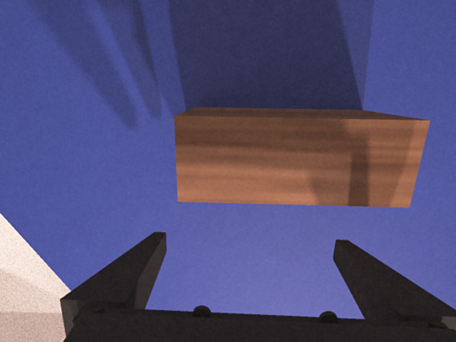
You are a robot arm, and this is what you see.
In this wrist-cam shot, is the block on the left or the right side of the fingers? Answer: Right!
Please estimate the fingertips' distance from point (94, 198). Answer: It measures 104 mm.
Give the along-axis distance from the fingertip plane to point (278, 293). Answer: 41 mm from the fingertips.
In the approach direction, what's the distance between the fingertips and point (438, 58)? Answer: Roughly 38 mm.
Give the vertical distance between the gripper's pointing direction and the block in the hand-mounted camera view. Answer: Estimate: 46 mm up.
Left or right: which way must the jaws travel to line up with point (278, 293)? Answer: Right!
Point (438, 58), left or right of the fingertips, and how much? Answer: Probably 97 mm to the right.
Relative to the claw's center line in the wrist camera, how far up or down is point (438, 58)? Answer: 87 mm up.
